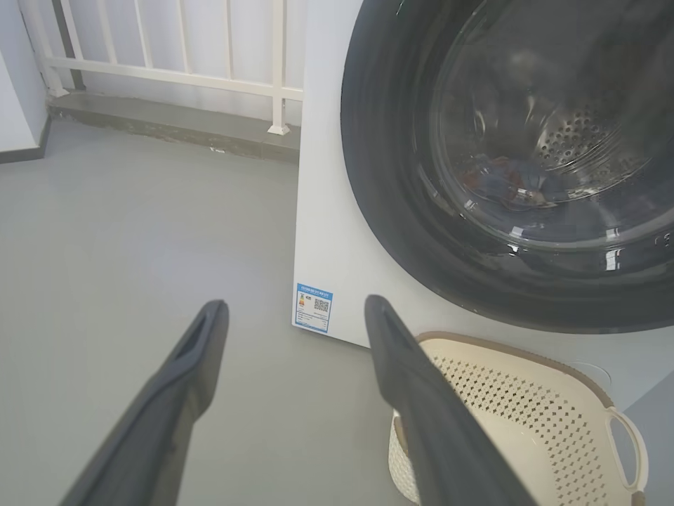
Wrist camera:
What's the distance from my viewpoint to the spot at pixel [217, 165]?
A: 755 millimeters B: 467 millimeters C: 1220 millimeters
C
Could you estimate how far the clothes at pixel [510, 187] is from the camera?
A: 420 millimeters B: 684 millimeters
A
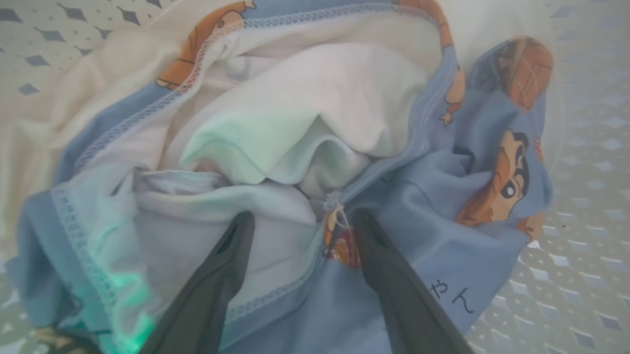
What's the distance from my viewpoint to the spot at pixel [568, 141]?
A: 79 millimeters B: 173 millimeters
B
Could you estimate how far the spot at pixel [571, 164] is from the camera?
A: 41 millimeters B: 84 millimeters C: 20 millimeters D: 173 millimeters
D
